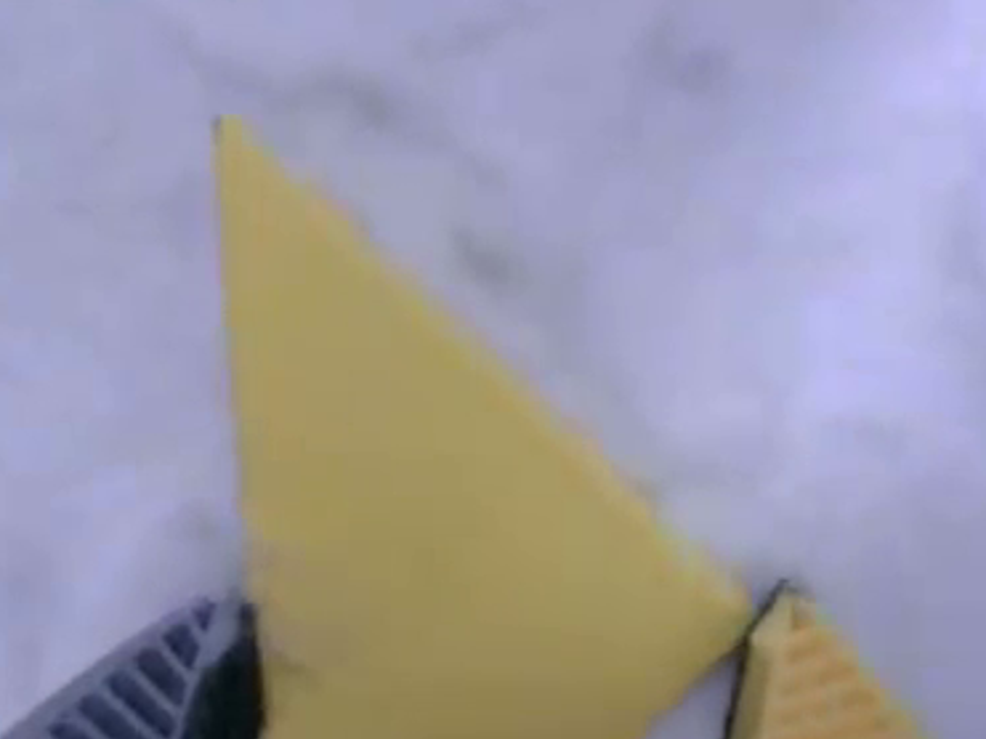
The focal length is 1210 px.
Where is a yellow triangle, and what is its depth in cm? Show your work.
Location: (487, 618)
Opposite edges: (248, 579), (682, 545)
Span in the image = √((682 − 248)² + (579 − 545)²) = 435 px
Physical span ≈ 4.2 cm
Depth = focal length × physical span / span in the image = 1210 × 4.2 / 435 = 11.7 cm
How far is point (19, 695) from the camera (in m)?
0.130
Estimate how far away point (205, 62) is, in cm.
10.6
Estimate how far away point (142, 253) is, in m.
0.113
